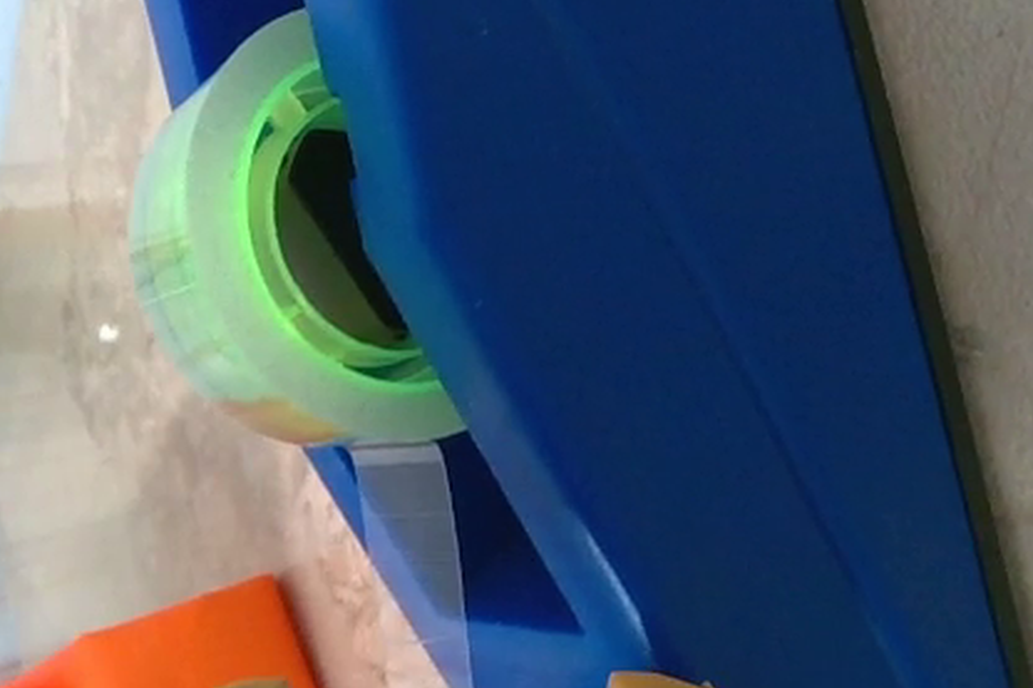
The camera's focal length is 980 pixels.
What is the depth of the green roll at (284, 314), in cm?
9.3
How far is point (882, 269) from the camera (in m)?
0.110
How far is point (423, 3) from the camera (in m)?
0.086
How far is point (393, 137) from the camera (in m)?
0.085
